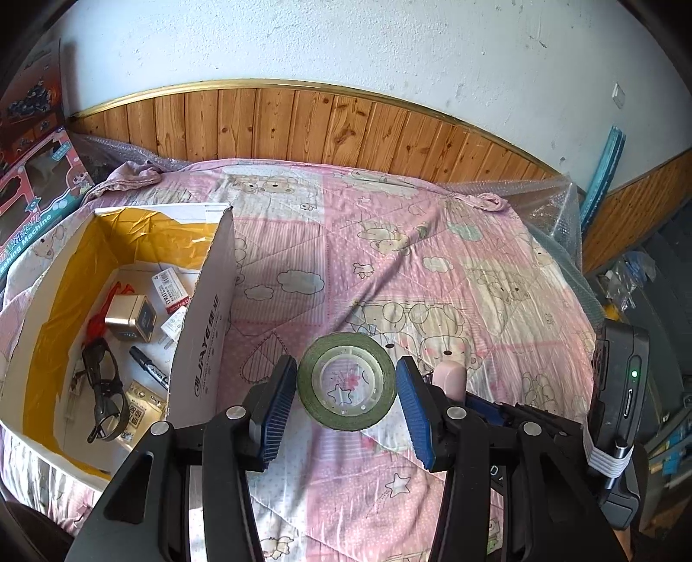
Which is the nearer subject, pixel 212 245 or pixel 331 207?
pixel 212 245

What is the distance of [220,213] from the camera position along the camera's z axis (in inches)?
11.11

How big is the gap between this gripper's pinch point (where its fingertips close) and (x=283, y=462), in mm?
175

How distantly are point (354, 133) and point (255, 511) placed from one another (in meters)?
0.734

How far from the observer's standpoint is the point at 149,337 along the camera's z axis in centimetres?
26.7

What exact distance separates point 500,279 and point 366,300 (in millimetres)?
323

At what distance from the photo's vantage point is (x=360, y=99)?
0.507 metres

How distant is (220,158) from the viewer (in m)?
0.572

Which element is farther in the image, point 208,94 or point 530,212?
point 530,212

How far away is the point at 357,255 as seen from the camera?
447mm

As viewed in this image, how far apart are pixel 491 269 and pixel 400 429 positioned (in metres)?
0.409

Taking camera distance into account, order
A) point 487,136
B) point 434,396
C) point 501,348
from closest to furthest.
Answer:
point 434,396 < point 501,348 < point 487,136

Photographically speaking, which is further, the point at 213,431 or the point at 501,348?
the point at 501,348

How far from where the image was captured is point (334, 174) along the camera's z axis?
63.3 cm

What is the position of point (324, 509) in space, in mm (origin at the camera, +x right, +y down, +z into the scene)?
(-21, 211, 195)

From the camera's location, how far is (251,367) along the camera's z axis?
0.938 feet

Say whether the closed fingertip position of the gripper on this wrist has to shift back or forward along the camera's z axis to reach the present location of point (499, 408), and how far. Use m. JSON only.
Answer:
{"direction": "forward", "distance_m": 0.034}

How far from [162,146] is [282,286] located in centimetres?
56.0

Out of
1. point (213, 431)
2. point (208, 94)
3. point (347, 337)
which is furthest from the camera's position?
point (208, 94)

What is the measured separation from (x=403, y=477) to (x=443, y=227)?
1.711 ft

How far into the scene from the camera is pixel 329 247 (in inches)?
17.61

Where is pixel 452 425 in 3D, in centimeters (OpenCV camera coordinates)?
(3.4, 4.3, 7.3)

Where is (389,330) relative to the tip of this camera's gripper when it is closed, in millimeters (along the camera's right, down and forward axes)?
(60, 17, 230)

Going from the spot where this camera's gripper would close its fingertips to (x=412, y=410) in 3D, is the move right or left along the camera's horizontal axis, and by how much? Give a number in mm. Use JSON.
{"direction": "right", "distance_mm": 26}

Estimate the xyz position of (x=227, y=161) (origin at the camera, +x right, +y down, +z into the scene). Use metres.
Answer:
(-0.300, -0.333, 0.568)

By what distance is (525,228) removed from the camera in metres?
0.660

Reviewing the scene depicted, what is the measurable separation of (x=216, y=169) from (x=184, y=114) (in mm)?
181
